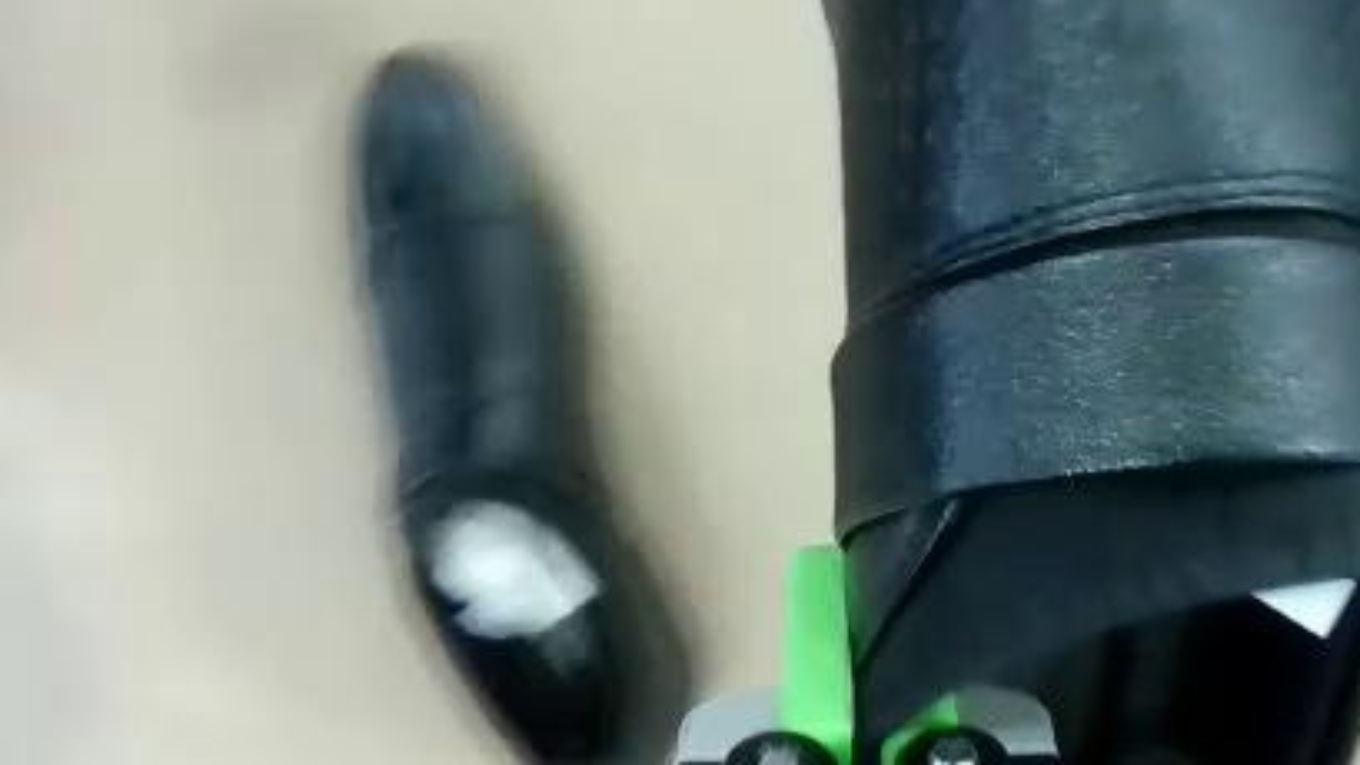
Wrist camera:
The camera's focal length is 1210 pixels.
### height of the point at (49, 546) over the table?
About 0.000m

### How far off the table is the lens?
About 0.427m

